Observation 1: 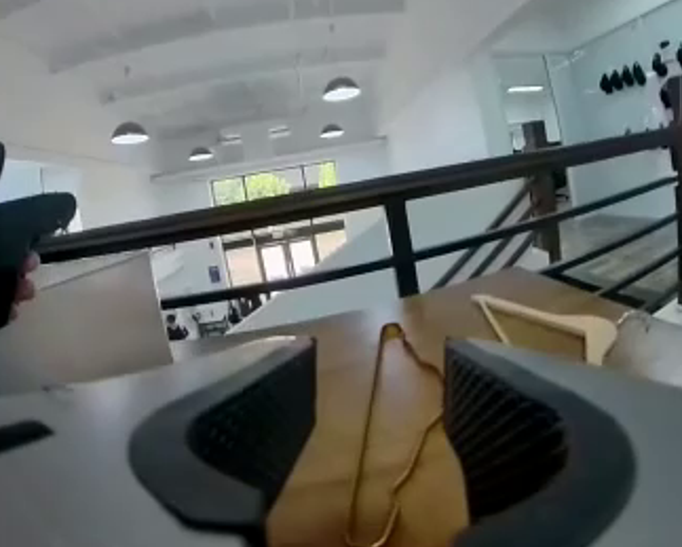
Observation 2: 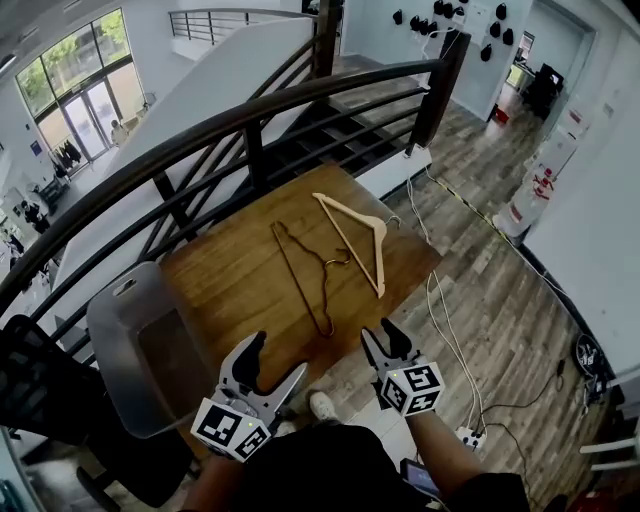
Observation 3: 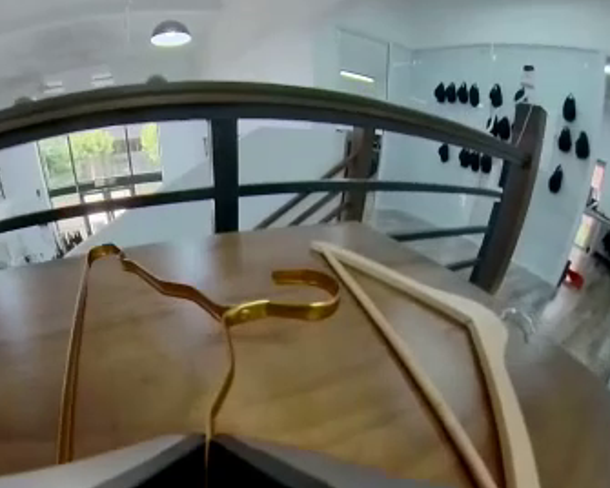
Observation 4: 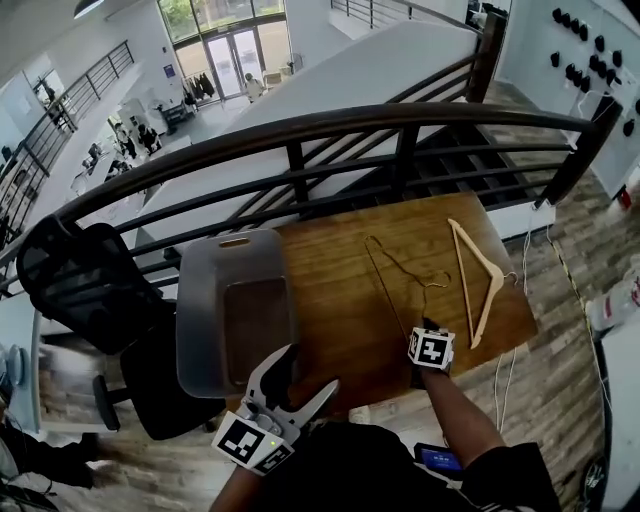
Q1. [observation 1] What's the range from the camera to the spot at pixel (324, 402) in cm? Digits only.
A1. 45.3

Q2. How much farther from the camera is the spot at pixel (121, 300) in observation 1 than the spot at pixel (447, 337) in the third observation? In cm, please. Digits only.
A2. 13.7

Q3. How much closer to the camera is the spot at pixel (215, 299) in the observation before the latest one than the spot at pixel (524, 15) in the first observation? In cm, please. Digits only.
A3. 144.1

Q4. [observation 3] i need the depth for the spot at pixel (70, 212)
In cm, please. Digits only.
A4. 44.6

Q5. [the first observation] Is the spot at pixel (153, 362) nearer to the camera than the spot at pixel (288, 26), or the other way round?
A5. spot at pixel (153, 362)

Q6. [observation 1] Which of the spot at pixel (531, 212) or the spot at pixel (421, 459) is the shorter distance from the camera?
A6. spot at pixel (421, 459)

